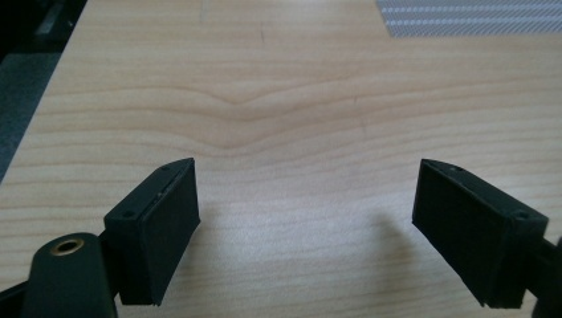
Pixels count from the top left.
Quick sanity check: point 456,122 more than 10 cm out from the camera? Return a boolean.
true

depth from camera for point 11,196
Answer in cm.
roughly 11.3 cm

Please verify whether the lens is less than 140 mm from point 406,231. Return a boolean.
true

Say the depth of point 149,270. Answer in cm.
roughly 6.5 cm

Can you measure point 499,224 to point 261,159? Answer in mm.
roughly 85 mm

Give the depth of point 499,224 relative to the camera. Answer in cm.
roughly 6.2 cm

